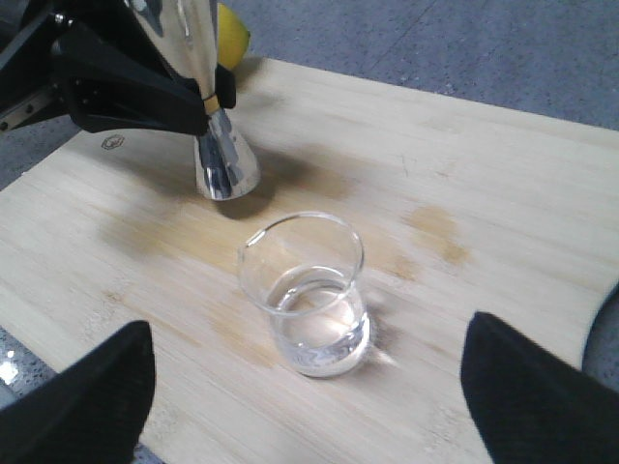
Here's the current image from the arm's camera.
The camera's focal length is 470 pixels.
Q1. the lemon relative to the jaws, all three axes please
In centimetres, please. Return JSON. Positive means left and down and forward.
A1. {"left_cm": 5.8, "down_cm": -7.4, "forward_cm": 29.7}

